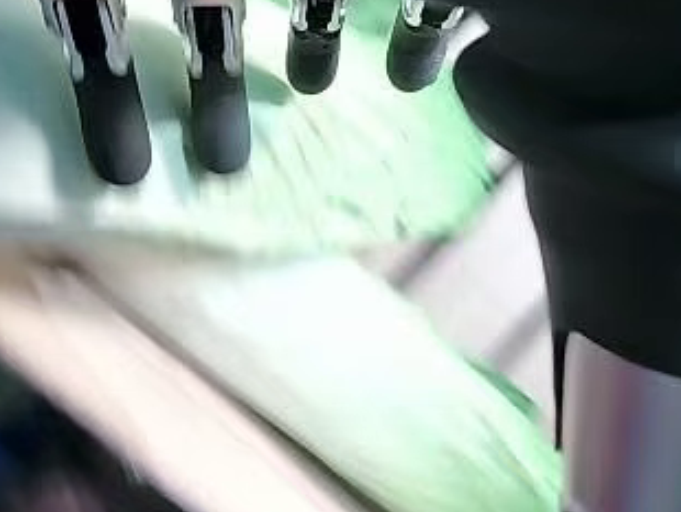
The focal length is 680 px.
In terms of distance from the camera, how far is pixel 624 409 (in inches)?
2.72

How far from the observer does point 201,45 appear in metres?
0.137

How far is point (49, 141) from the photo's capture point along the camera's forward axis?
0.135m

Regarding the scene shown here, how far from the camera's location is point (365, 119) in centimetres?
19.7

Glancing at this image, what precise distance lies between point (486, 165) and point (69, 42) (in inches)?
6.32

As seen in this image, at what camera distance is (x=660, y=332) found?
6.2 cm

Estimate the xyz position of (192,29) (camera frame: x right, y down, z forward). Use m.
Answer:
(-0.030, -0.045, 0.135)

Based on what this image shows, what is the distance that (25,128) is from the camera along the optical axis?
5.20 inches

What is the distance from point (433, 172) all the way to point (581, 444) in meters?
0.151

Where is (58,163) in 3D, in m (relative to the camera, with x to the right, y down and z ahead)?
(-0.058, -0.019, 0.136)

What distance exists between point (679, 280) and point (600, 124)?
0.047 feet

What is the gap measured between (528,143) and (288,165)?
12.0 centimetres

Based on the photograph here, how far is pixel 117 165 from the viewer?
0.452ft

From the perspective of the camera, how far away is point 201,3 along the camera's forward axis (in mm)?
129

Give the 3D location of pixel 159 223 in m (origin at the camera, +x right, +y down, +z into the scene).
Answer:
(-0.041, -0.007, 0.151)

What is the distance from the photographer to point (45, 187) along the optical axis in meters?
0.134
